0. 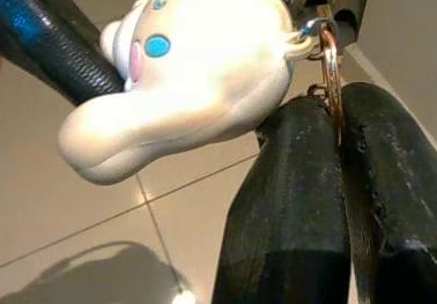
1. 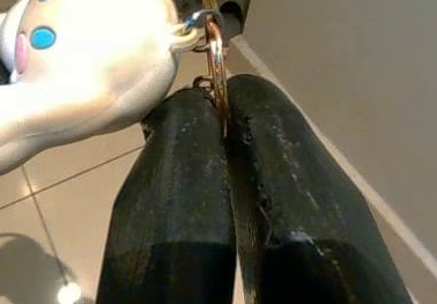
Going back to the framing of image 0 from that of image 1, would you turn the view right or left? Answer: Left
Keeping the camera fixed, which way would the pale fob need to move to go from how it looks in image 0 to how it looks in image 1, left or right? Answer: Left
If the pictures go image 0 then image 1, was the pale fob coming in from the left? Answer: No
